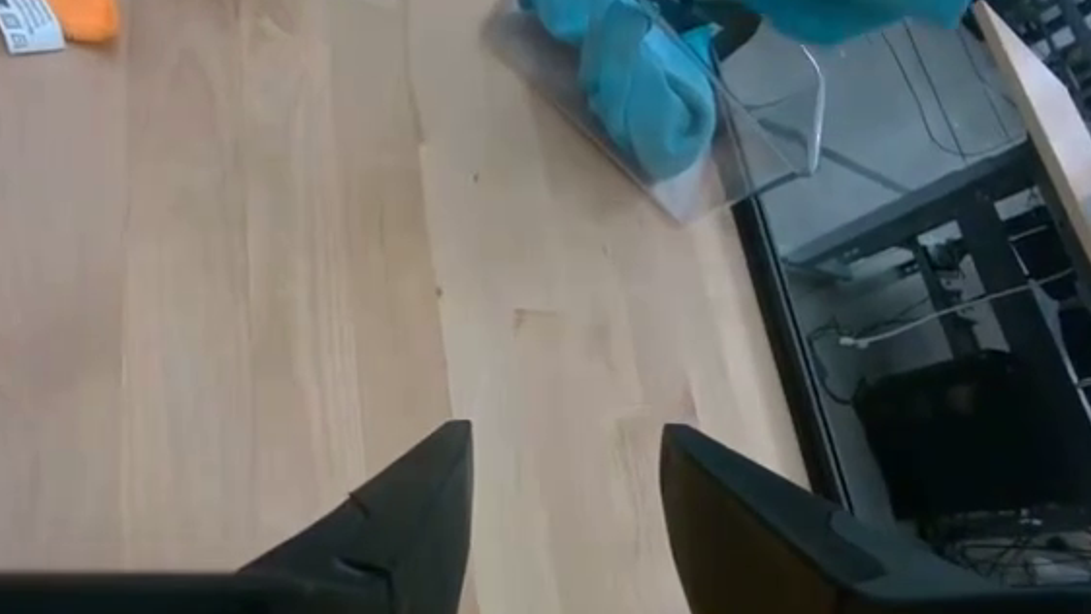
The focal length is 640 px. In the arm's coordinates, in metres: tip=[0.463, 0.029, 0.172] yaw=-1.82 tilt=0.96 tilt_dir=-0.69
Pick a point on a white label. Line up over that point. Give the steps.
White label: pixel (28, 22)
Where the gripper would land: (297, 558)
Gap right in the image ≈ -0.141 m
Gap up in the image ≈ 0.187 m
Image right, in the arm's axes = (cos(yaw), sin(yaw)) = (cos(-1.82), sin(-1.82)) = (-0.247, -0.969)
Image up, in the arm's axes = (-sin(yaw), cos(yaw)) = (0.969, -0.247)
Move = gap right * image right + gap up * image up = -0.141 * (-0.247, -0.969) + 0.187 * (0.969, -0.247) = (0.216, 0.090) m
Target = tip + move = (0.463, 0.029) + (0.216, 0.090) = (0.679, 0.119) m
Distance to move = sqrt(0.216^2 + 0.090^2) = 0.234 m
Already lined up (within 0.02 m)? 0.234 >= 0.02, so no
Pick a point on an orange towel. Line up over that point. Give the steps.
Orange towel: pixel (92, 20)
Where the gripper would land: (297, 558)
Gap right in the image ≈ -0.123 m
Gap up in the image ≈ 0.201 m
Image right, in the arm's axes = (cos(yaw), sin(yaw)) = (cos(-1.82), sin(-1.82)) = (-0.247, -0.969)
Image up, in the arm's axes = (-sin(yaw), cos(yaw)) = (0.969, -0.247)
Move = gap right * image right + gap up * image up = -0.123 * (-0.247, -0.969) + 0.201 * (0.969, -0.247) = (0.225, 0.070) m
Target = tip + move = (0.463, 0.029) + (0.225, 0.070) = (0.688, 0.099) m
Distance to move = sqrt(0.225^2 + 0.070^2) = 0.236 m
Already lined up (within 0.02 m)? 0.236 >= 0.02, so no
